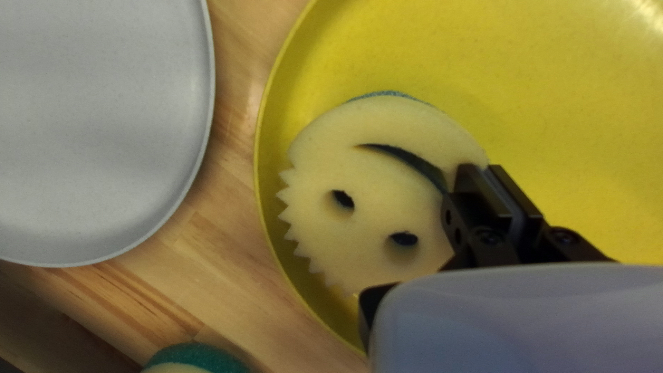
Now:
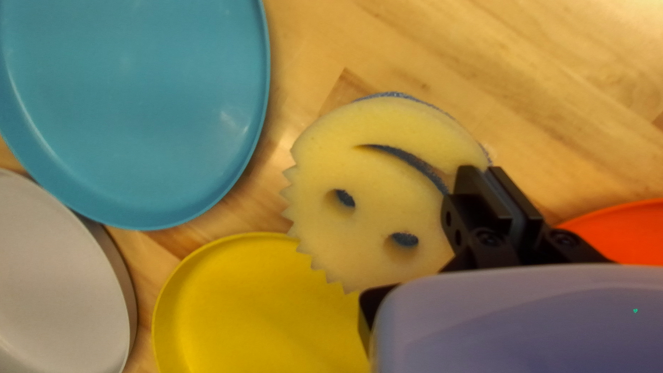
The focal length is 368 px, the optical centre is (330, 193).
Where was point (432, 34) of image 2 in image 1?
out of view
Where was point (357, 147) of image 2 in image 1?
moved
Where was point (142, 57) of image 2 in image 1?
out of view
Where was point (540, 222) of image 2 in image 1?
on the gripper
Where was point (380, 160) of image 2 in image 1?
moved
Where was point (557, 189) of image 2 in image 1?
out of view
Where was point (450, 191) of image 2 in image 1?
moved
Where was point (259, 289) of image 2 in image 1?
[462, 52]
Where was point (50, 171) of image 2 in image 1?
out of view
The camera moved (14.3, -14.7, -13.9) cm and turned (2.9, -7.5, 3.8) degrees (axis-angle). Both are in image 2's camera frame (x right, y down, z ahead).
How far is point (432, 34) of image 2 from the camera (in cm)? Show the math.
Match in image 1: out of view, so can't triangulate
Estimated depth ≈ 22.8 cm
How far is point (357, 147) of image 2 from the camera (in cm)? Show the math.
Match in image 1: it moved, so can't triangulate
Estimated depth ≈ 16.1 cm
